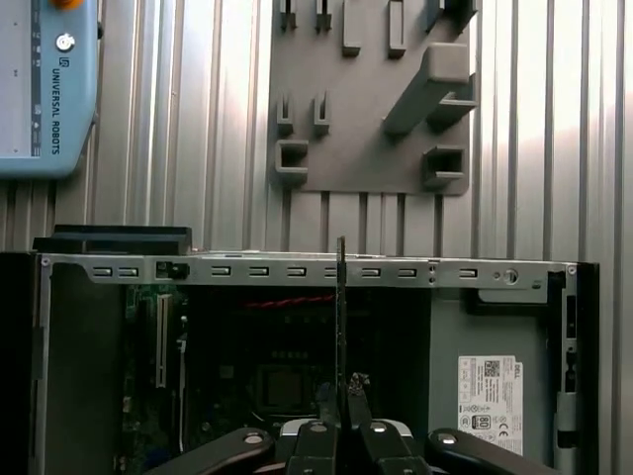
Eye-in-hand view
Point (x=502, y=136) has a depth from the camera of 16 inches.
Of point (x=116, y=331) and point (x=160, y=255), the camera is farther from point (x=116, y=331).
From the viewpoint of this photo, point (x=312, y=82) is 16 inches away.
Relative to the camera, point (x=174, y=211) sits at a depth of 16 inches.
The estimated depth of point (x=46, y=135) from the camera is 14 inches.
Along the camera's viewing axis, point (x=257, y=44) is 16 inches out.
